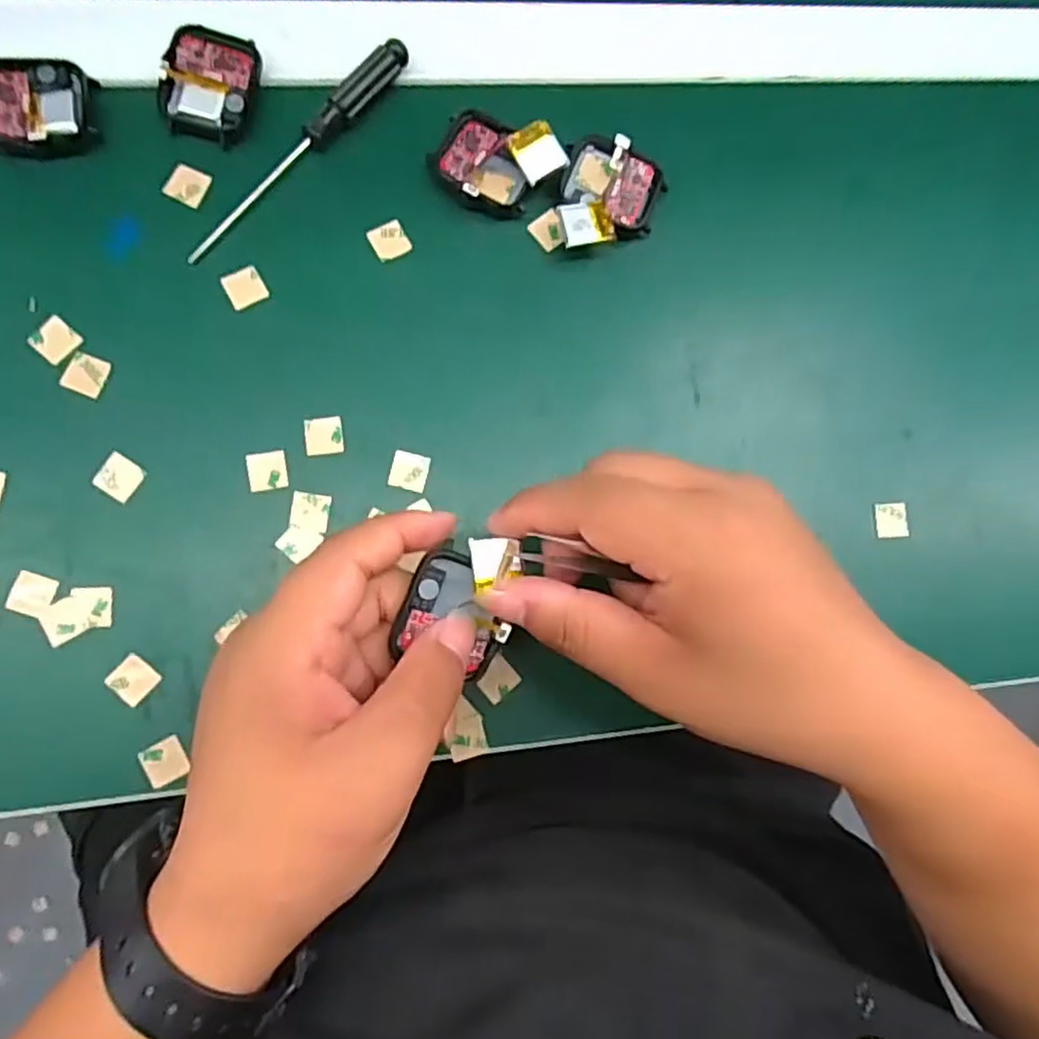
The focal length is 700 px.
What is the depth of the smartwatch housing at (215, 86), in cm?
30.3
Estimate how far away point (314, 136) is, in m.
0.297
